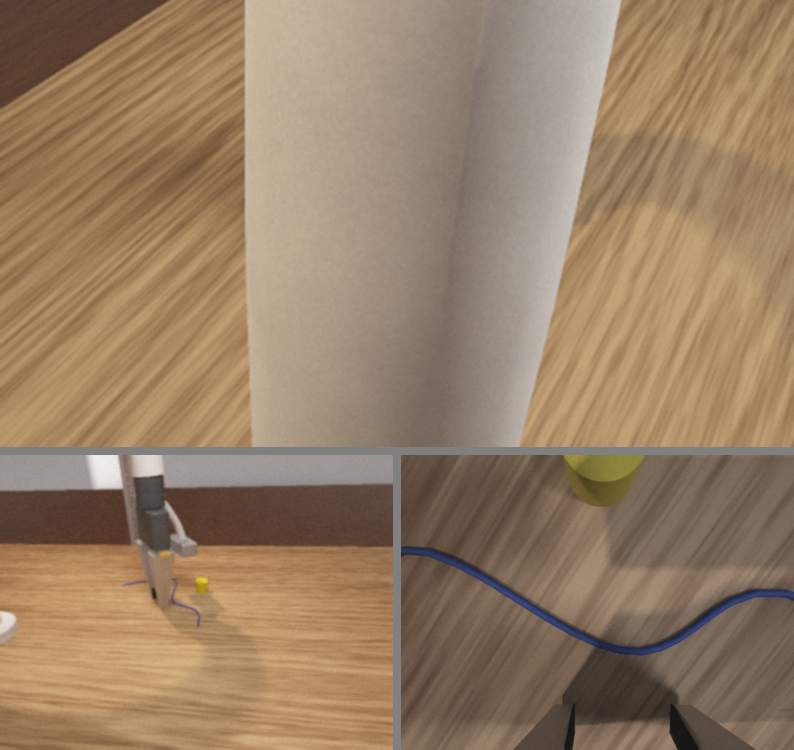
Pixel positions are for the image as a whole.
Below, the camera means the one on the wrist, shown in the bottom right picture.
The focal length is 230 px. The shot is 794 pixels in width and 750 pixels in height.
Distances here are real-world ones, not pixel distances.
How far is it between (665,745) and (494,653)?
0.082 metres

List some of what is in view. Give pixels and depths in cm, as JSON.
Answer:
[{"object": "cap", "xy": [601, 476], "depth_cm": 6.3}]

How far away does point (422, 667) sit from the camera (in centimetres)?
9.4

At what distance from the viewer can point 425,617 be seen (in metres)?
0.091

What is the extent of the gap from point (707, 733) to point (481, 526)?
10.5 cm

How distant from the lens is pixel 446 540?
8.8 centimetres

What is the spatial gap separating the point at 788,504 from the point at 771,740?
0.322 ft

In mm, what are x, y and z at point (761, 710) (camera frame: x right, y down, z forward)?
(70, 46, 98)

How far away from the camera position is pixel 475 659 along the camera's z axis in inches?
3.68

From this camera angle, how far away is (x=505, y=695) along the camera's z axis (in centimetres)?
9.6

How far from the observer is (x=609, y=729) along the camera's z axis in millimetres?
98

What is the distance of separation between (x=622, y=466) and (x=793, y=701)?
11.5 centimetres

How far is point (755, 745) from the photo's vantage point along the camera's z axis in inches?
3.93

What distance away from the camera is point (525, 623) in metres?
0.092

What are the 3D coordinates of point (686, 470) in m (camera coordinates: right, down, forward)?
(0.033, -0.049, 0.086)
